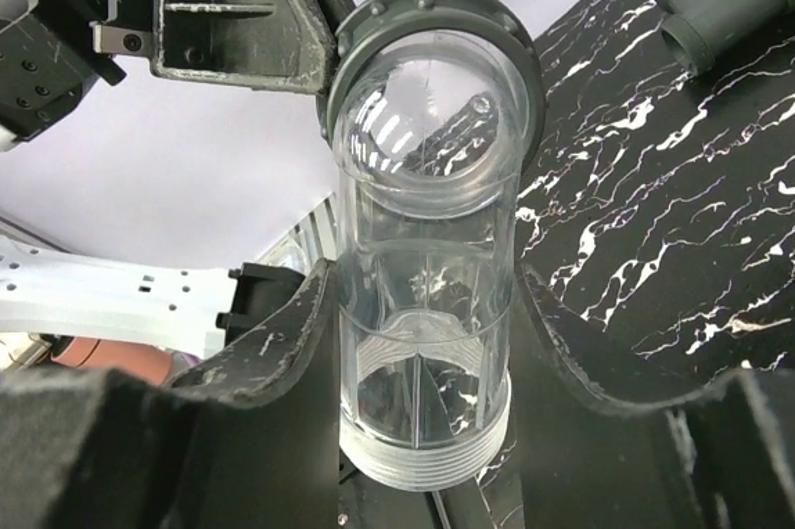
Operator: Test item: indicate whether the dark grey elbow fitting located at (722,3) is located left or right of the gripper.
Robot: right
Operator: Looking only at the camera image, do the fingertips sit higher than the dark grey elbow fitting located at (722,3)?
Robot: Nope.
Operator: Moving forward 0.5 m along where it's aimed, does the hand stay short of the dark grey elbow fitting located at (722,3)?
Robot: Nope.
